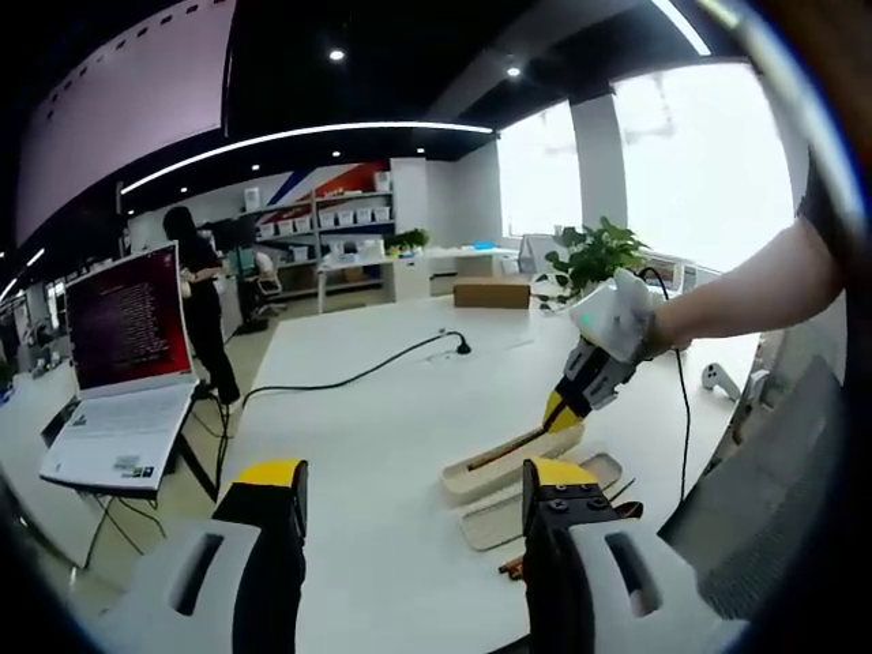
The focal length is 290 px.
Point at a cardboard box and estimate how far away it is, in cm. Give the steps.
Position in the image: (473, 292)
Opposite edges: (454, 293), (529, 293)
Span in pixels = 529 - 454 = 75 px
Real span ≈ 29.4 cm
Depth = focal length × real span / span in pixels = 290 × 29.4 / 75 = 113.7 cm
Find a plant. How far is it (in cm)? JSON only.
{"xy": [606, 248], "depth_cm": 91.7}
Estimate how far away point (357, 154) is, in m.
5.306
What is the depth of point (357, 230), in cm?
549.8
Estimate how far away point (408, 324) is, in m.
0.981
